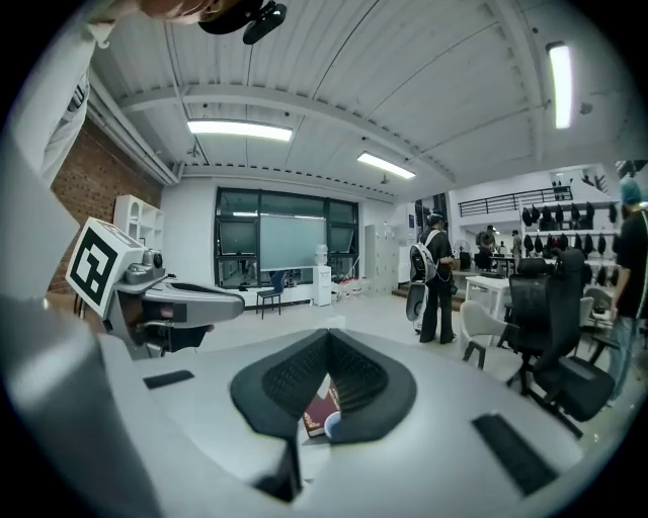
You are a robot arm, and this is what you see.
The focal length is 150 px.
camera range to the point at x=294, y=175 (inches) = 121.1
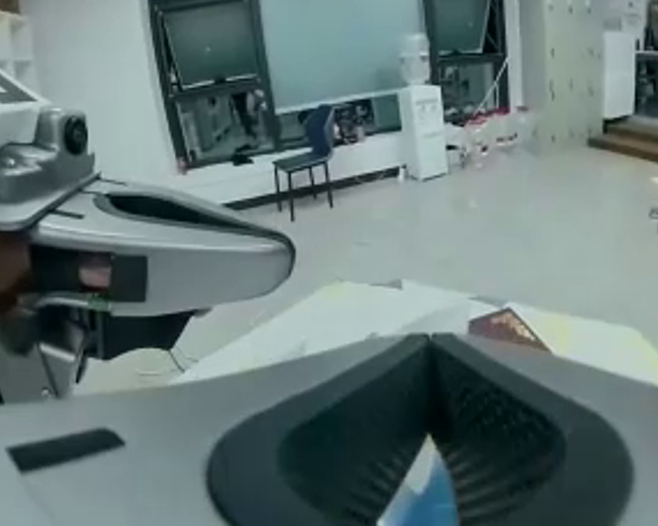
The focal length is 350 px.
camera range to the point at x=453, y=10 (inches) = 110.5
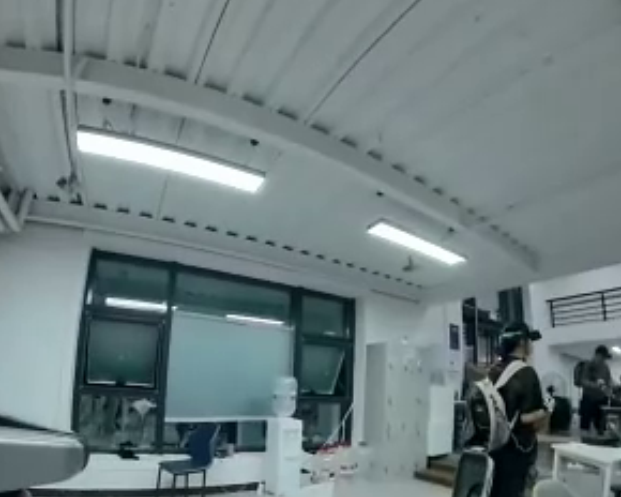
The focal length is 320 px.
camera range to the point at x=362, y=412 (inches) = 152.9
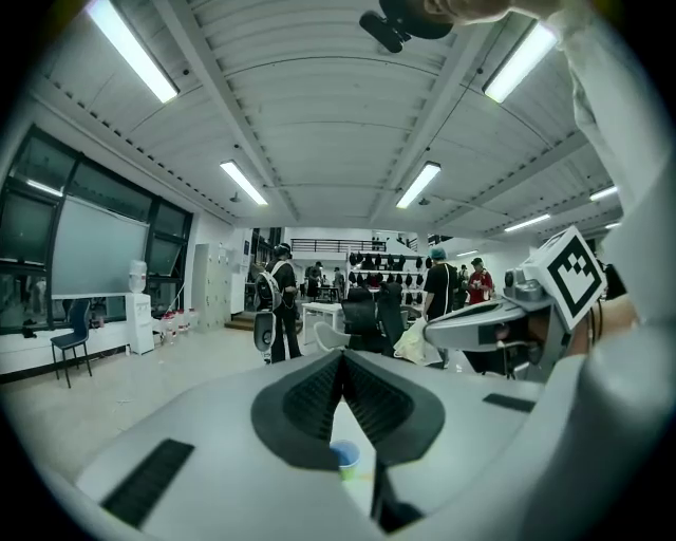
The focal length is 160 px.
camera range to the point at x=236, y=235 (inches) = 164.6
